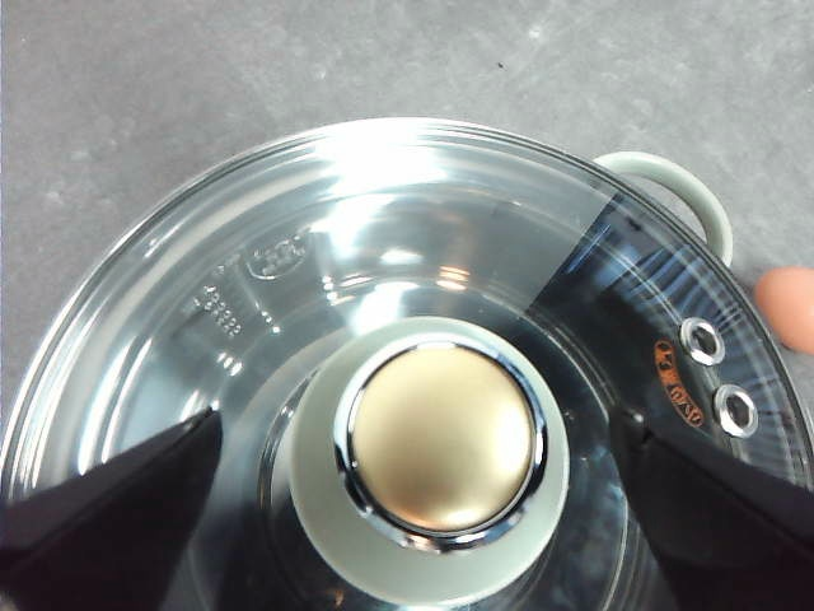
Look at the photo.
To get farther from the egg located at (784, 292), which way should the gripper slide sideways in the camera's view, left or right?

left

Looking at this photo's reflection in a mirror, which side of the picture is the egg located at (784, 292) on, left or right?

left

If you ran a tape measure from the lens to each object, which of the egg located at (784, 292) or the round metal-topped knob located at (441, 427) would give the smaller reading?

the round metal-topped knob

